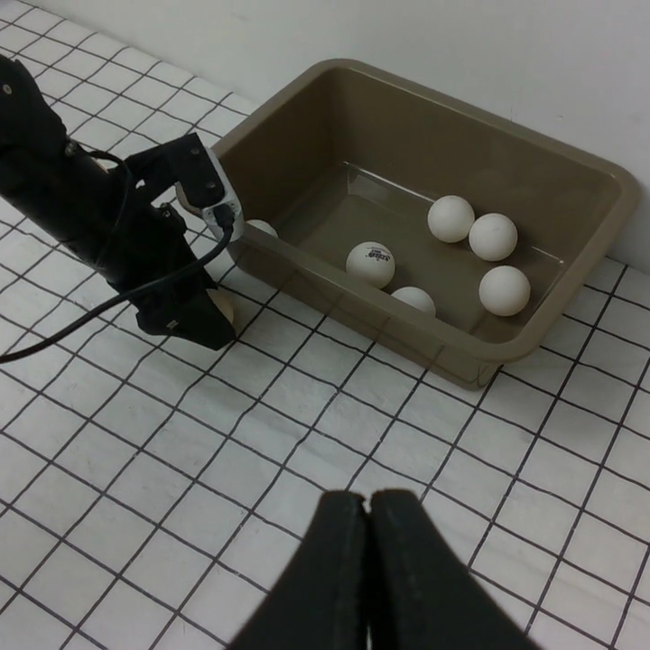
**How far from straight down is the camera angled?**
41 degrees

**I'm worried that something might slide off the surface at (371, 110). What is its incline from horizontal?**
86 degrees

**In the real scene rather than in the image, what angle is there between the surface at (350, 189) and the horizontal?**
1 degree

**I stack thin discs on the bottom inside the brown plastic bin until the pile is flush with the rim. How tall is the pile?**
10 cm

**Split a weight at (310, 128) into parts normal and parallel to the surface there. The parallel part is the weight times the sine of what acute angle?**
80 degrees

